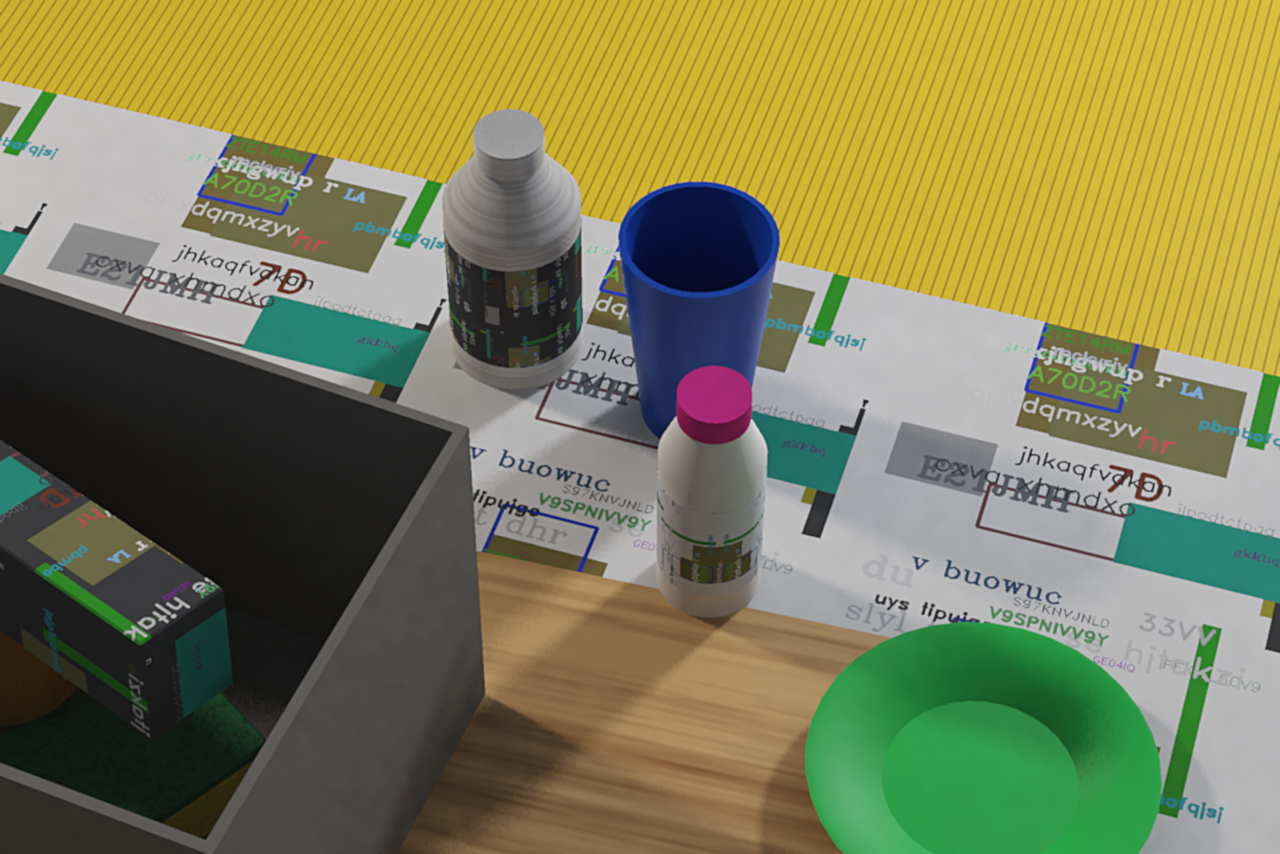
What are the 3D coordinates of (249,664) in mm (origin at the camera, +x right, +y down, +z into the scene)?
(-162, 98, 1225)

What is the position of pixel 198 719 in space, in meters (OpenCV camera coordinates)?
(-0.174, 0.115, 1.166)

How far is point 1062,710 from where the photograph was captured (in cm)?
120.5

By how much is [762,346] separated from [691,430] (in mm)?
186

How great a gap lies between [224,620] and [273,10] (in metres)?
1.397

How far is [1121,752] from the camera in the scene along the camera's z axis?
118.7cm

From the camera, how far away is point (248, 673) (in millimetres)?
1222

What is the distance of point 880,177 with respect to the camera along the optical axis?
226.9 cm

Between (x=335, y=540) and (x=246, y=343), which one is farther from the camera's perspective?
(x=246, y=343)

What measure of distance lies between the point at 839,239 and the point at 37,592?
4.049 ft

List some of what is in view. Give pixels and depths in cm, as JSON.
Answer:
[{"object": "bottle", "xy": [513, 257], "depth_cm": 126.3}, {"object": "plate", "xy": [981, 749], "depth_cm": 119.8}]

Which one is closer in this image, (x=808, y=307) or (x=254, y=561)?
(x=254, y=561)

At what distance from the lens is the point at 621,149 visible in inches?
90.08

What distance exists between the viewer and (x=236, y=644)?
123.1 centimetres

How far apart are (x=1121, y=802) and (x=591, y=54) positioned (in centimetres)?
128.7

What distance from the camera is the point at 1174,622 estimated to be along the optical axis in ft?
4.089

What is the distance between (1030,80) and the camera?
234.0 centimetres
